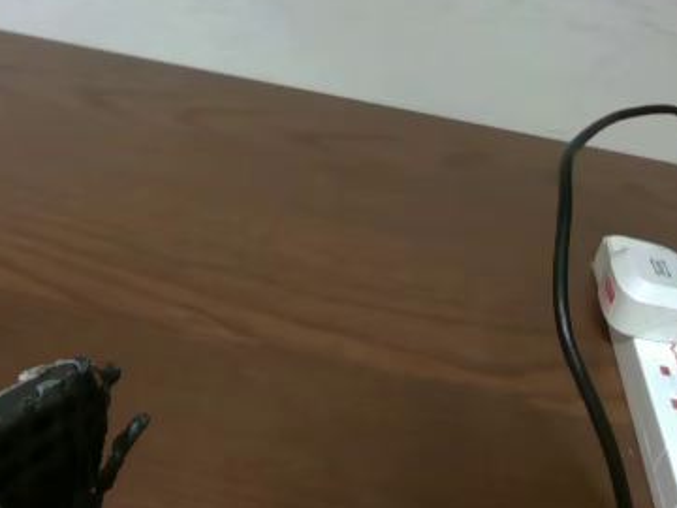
The forward offset of the white adapter at column 670, row 307 from the gripper's fingertips along the tool axis is 0.20 m.
Measured left/right from the fingertips, the white adapter at column 670, row 307 sits 0.15 m right.
